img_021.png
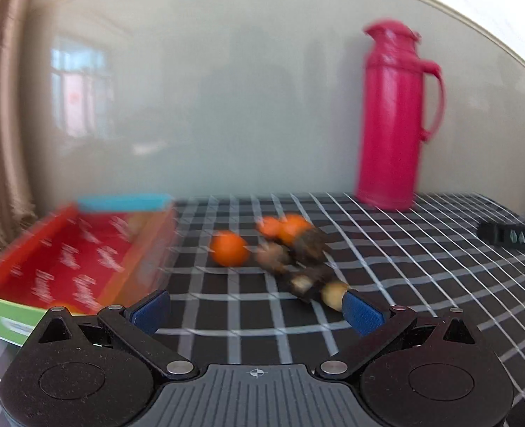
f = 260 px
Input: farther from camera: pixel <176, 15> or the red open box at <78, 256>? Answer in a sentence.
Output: Of pixel <176, 15> and the red open box at <78, 256>, the more distant from the viewpoint is pixel <176, 15>.
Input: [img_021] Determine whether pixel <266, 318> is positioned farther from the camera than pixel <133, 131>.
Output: No.
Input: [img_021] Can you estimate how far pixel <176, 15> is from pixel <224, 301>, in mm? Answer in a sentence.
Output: Between pixel <224, 301> and pixel <176, 15>, the distance is 540 millimeters.
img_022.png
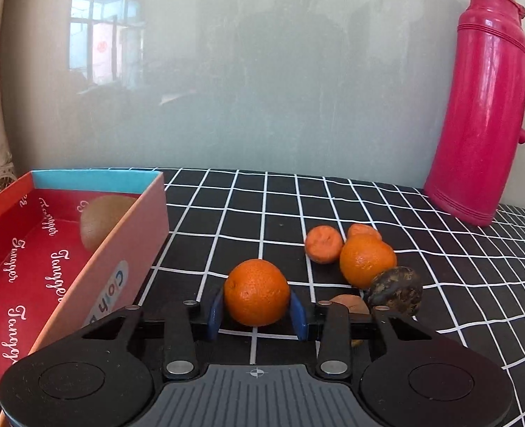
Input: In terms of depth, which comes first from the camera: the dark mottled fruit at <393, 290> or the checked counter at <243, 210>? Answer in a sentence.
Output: Looking at the dark mottled fruit at <393, 290> and the checked counter at <243, 210>, what sits nearer the lens is the dark mottled fruit.
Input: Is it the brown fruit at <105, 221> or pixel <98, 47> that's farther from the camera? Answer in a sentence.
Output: Seen from the camera, of the brown fruit at <105, 221> and pixel <98, 47> the further one is pixel <98, 47>.
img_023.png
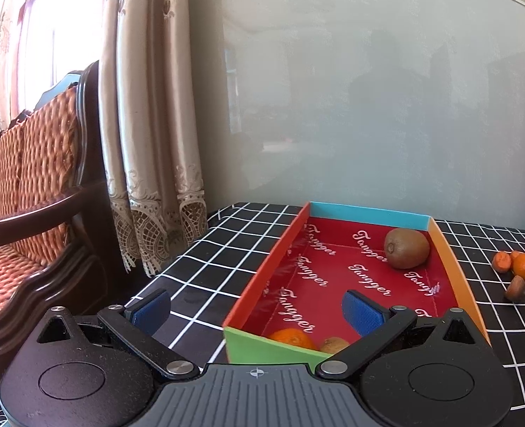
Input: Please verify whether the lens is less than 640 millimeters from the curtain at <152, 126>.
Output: Yes.
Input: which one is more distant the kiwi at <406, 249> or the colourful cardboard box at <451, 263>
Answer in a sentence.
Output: For the kiwi at <406, 249> versus the colourful cardboard box at <451, 263>, the deeper object is the kiwi.
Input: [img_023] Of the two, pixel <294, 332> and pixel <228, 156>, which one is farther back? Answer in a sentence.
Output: As for pixel <294, 332> and pixel <228, 156>, the farther away is pixel <228, 156>.
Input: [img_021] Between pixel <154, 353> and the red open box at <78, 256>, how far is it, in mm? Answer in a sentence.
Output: From the red open box at <78, 256> to pixel <154, 353> it is 321 millimeters.
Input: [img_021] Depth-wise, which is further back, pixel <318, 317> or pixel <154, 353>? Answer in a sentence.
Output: Of pixel <318, 317> and pixel <154, 353>, the more remote from the camera is pixel <318, 317>.
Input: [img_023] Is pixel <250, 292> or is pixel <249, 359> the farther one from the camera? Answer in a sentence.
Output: When pixel <250, 292> and pixel <249, 359> are compared by camera distance, the farther is pixel <250, 292>.
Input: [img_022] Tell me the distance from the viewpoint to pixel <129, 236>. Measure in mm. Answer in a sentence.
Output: Pixel <129, 236> is at a depth of 143 millimeters.
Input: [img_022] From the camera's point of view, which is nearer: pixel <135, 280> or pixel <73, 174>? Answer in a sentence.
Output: Between pixel <135, 280> and pixel <73, 174>, the one more in the foreground is pixel <135, 280>.
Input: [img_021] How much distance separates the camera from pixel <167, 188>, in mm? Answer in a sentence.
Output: From the lens, pixel <167, 188> is about 540 millimeters away.
